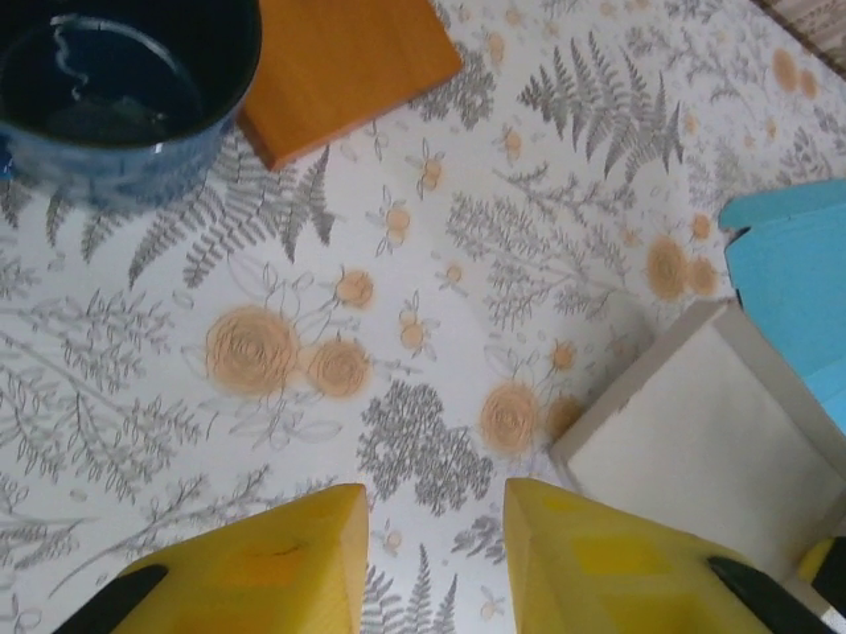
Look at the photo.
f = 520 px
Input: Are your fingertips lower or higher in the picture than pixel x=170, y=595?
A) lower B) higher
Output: B
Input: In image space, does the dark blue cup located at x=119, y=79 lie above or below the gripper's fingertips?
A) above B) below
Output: A
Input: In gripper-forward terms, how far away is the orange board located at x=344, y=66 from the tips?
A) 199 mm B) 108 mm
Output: A
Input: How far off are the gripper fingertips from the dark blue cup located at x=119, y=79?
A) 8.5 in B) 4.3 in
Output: A
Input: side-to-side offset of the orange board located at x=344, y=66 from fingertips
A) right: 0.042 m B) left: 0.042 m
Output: B
